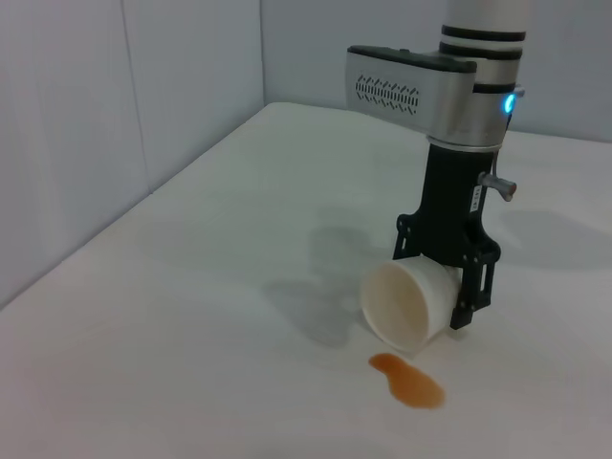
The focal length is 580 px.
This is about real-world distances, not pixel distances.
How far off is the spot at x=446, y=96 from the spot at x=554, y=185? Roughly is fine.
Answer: 0.43 meters.
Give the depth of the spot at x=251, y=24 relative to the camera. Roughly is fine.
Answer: 0.90 meters.
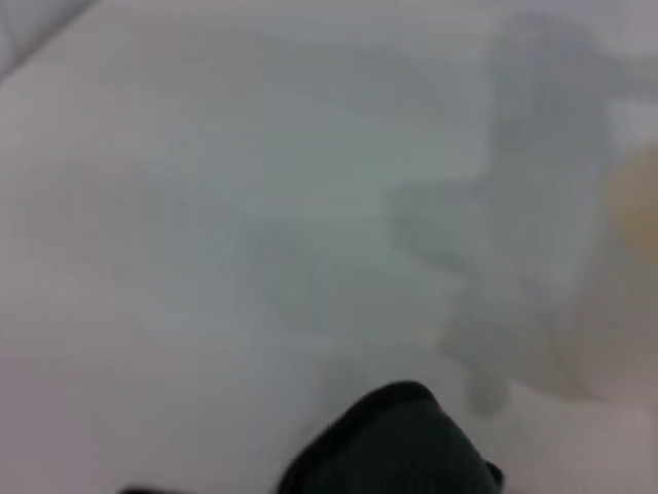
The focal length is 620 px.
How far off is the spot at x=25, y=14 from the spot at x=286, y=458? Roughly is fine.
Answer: 0.33 meters.
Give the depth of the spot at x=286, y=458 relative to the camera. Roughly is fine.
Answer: 0.22 meters.
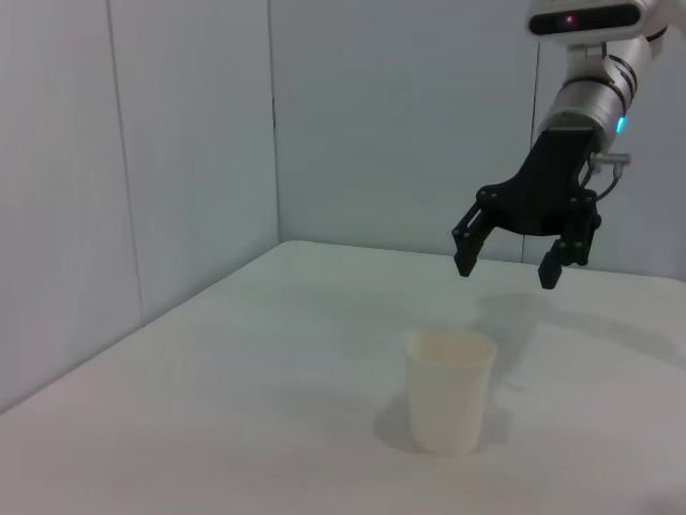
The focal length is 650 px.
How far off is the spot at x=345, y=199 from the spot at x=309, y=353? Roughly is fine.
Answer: 0.40 meters.
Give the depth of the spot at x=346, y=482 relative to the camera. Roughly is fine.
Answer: 0.47 meters.
